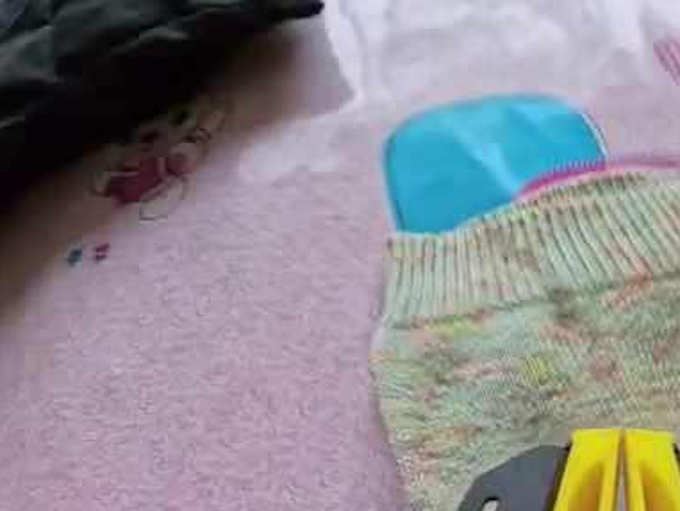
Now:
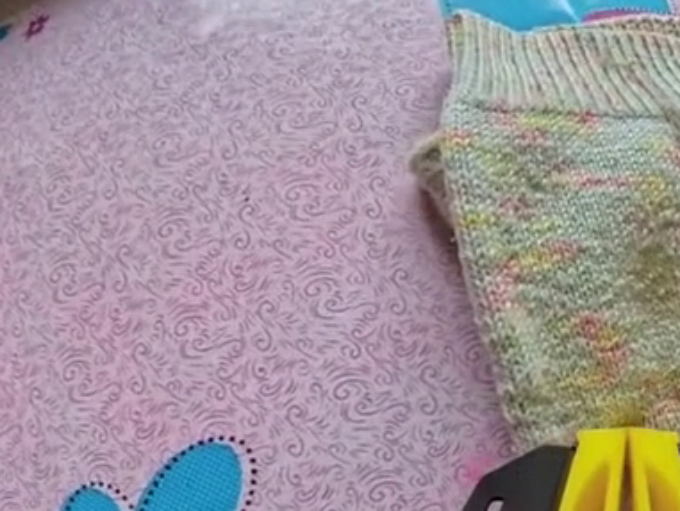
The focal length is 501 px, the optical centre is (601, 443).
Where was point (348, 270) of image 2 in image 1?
[342, 451]
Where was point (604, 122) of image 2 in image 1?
[493, 316]
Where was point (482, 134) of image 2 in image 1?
[398, 349]
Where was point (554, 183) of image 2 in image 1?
[454, 376]
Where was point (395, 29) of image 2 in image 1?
[360, 244]
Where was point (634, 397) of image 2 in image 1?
out of view
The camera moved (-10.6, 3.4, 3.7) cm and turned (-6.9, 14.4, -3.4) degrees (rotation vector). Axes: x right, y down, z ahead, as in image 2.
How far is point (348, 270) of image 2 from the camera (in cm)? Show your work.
In image 1: (342, 451)
Lens distortion: too large to triangulate
Depth ≈ 18.0 cm
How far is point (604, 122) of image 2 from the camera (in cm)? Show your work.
In image 1: (493, 316)
Lens distortion: too large to triangulate
Depth ≈ 17.9 cm
